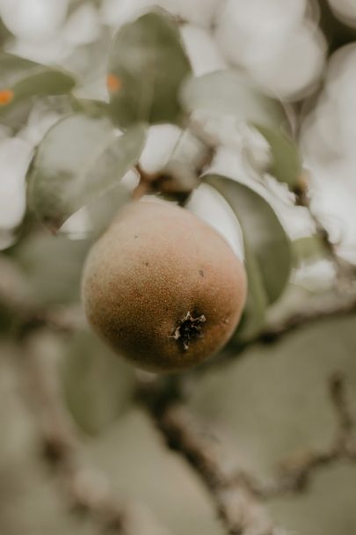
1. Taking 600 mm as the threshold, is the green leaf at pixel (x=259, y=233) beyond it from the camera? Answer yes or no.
no
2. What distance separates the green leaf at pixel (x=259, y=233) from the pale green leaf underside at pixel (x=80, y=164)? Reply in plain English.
The green leaf at pixel (x=259, y=233) and the pale green leaf underside at pixel (x=80, y=164) sit about 86 mm from each other.
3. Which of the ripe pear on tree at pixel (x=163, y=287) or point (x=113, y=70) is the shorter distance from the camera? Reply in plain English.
Comparing the ripe pear on tree at pixel (x=163, y=287) with point (x=113, y=70), the nearer to the camera is the ripe pear on tree at pixel (x=163, y=287).
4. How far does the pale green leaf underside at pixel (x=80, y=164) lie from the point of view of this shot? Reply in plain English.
From the lens, the pale green leaf underside at pixel (x=80, y=164) is about 320 mm away.
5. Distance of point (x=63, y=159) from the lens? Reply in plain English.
The camera depth at point (x=63, y=159) is 317 mm.
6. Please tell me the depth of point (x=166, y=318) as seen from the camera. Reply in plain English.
Seen from the camera, point (x=166, y=318) lies at a depth of 310 mm.
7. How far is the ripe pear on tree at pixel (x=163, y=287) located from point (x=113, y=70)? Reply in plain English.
Taking depth into account, the ripe pear on tree at pixel (x=163, y=287) and point (x=113, y=70) are 104 mm apart.
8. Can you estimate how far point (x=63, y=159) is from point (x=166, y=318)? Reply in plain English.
The segment joining point (x=166, y=318) and point (x=63, y=159) has a length of 70 mm.
